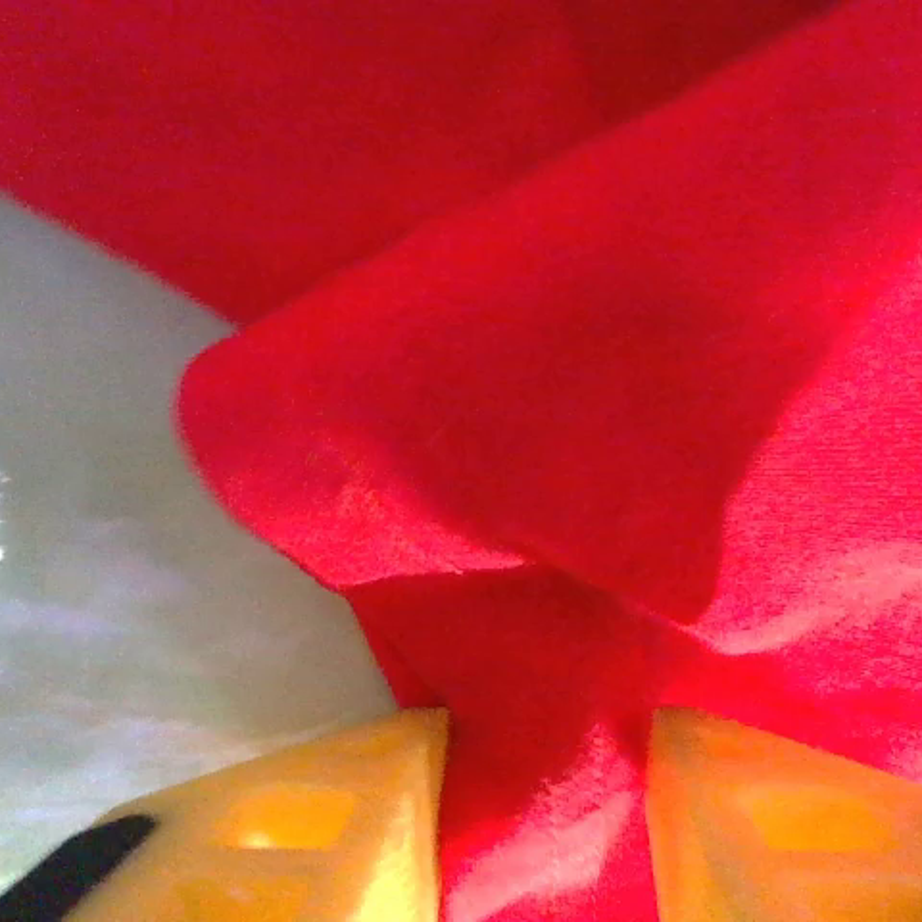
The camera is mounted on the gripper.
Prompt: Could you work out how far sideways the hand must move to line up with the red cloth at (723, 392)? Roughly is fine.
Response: 0.02 m to the right.

